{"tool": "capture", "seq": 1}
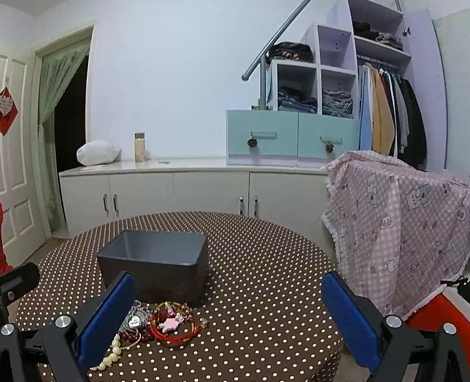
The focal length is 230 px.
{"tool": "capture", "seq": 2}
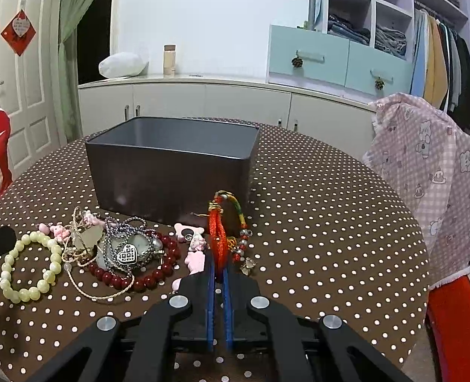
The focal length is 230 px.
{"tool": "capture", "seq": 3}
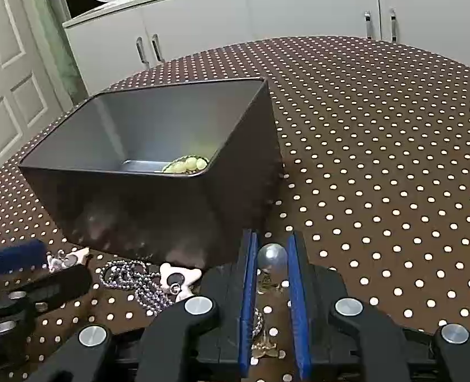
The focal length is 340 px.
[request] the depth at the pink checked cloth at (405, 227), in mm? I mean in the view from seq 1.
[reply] ~658 mm
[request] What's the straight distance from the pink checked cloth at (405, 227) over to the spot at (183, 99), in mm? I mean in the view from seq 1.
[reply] ~1450 mm
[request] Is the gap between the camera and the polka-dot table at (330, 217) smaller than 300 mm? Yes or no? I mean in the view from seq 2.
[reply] yes
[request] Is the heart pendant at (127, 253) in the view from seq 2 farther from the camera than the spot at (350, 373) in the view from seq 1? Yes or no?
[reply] no
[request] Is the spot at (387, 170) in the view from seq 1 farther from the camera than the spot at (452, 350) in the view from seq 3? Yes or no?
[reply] yes
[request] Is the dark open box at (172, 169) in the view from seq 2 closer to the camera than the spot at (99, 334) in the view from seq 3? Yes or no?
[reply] no
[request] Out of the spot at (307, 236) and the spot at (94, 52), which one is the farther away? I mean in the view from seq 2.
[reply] the spot at (94, 52)
